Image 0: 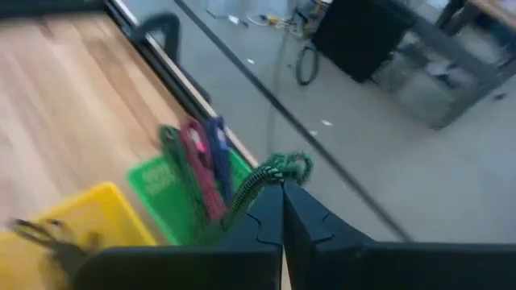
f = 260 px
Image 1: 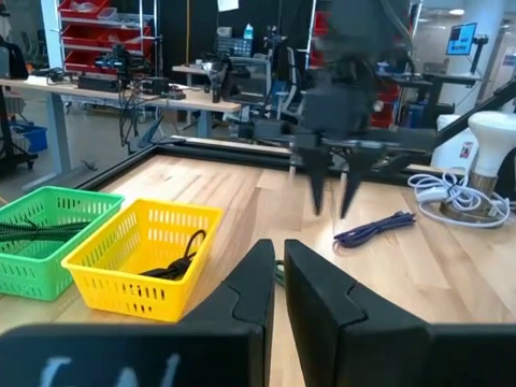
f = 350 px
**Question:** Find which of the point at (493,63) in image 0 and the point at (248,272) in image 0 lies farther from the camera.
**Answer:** the point at (493,63) in image 0

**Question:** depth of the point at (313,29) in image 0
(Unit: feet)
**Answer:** Estimated at 7.8 ft.

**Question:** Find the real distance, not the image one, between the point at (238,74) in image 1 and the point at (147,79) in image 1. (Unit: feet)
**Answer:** I'd say 3.1 ft.

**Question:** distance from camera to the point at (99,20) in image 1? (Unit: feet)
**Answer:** That's 15.8 ft.

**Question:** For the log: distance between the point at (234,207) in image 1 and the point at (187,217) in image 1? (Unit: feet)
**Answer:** They're about 0.6 ft apart.

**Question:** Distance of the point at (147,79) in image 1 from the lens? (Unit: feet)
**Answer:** I'd estimate 7.4 ft.

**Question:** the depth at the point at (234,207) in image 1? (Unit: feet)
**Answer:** It's 2.0 ft away.

